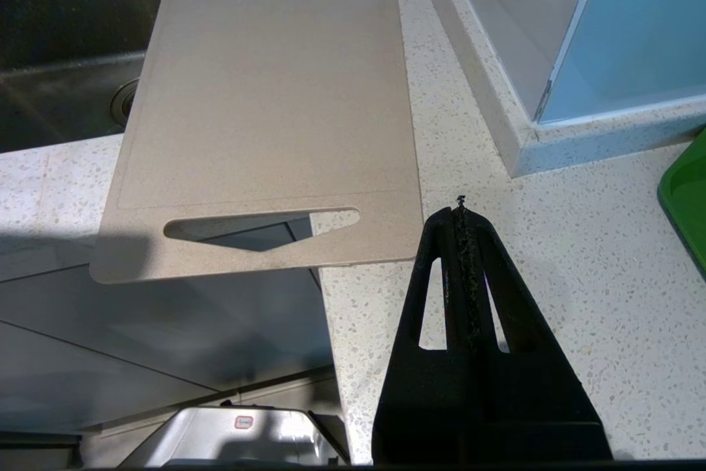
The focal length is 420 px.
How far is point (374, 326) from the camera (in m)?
0.296
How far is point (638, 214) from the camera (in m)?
0.358
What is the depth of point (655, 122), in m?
0.356
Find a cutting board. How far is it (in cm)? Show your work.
Location: (268, 131)
Opposite edges: (123, 142), (410, 120)
Size in pixels = sqrt((410 - 123)^2 + (142 - 120)^2) = 288 px
True size ≈ 25.1 cm
Distance from the camera = focal length * true size / size in pixels = 420 * 25.1 / 288 = 36.6 cm
